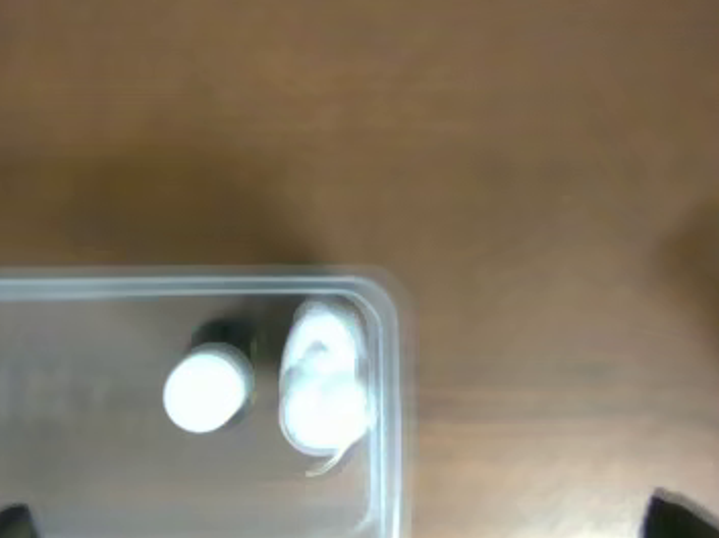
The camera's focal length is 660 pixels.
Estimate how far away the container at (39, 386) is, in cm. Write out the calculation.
Physical size ≈ 15.2 cm
Edge pixels: (39, 276), (41, 533)
Apparent size = √((41 − 39)² + (533 − 276)²) = 257 px
Distance = focal length × physical size ÷ apparent size = 660 × 15.2 ÷ 257 = 39.0 cm
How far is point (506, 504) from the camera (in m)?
0.388
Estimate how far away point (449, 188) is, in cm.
37.5
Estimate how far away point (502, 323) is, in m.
0.380
